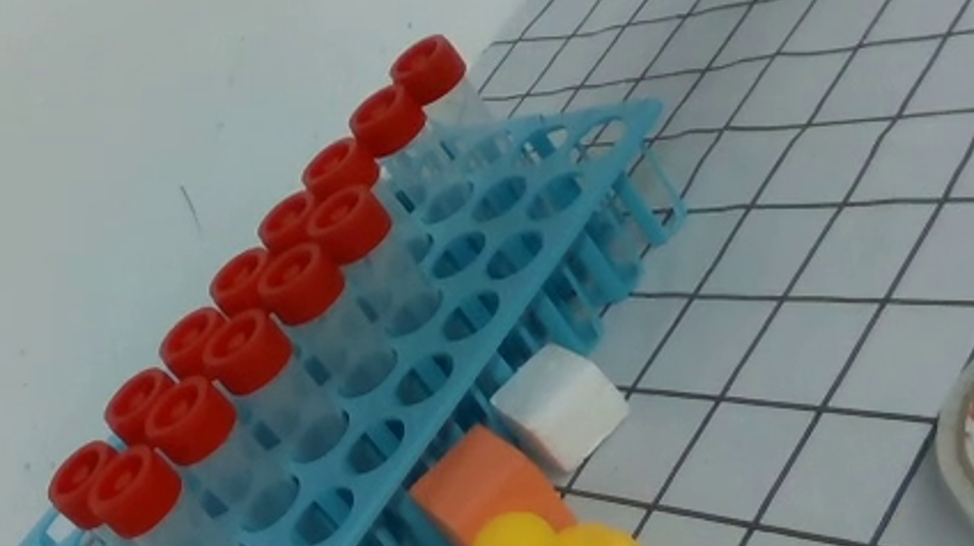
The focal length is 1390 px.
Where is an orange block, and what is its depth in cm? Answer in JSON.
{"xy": [485, 480], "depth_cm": 46.1}
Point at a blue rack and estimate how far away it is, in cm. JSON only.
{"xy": [536, 246], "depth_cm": 54.0}
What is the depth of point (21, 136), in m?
0.656
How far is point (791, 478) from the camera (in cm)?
43.2
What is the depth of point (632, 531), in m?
0.457
